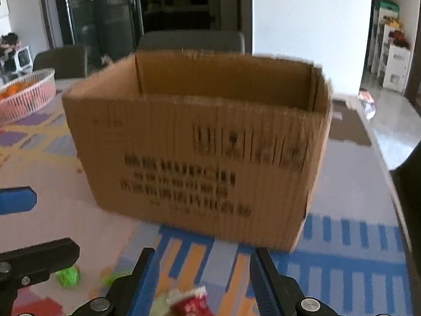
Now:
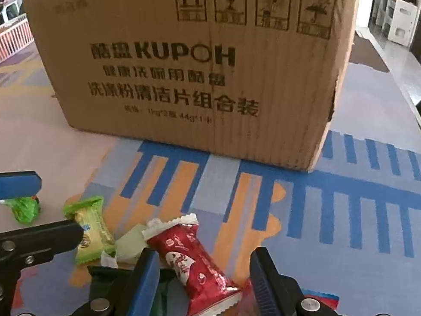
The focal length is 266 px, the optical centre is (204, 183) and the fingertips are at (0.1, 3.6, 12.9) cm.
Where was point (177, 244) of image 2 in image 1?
[193, 309]
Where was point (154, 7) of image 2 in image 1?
[177, 139]
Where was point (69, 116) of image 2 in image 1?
[98, 198]
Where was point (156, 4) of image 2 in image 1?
[178, 137]
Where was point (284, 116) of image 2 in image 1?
[270, 218]
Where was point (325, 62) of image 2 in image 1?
[299, 184]
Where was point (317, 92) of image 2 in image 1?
[294, 203]
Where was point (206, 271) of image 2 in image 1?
out of view
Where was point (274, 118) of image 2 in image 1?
[263, 218]
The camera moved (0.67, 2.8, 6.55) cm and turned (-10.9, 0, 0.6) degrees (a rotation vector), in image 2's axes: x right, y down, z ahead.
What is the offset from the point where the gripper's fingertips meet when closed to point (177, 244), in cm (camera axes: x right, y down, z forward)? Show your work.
Match in image 1: (193, 309)
Lens distortion: too large to triangulate
Estimated depth: about 14.4 cm
Right of the camera = (x - centre x) * depth / focal length = (177 - 204) * 14.4 / 266 = -1.5 cm
Down from the camera = (y - centre y) * depth / focal length = (244 - 183) * 14.4 / 266 = 3.3 cm
Offset = (right, down, depth) - fingertips = (-1.5, 3.3, 14.4) - (0.1, 3.6, 12.9) = (-1.6, -0.3, 1.5) cm
If I closed now, would that point be between the fingertips? maybe
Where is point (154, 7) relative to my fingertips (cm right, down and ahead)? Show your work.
Match in image 1: (177, 139)
Lens distortion: too large to triangulate
Estimated depth: about 12.2 cm
Right of the camera: about -2.8 cm
Down from the camera: about -9.8 cm
Offset = (right, down, depth) - fingertips = (-2.8, -9.8, 12.2) - (0.1, 3.6, 12.9) = (-2.9, -13.4, -0.7) cm
If I closed now, would that point be between the fingertips? no
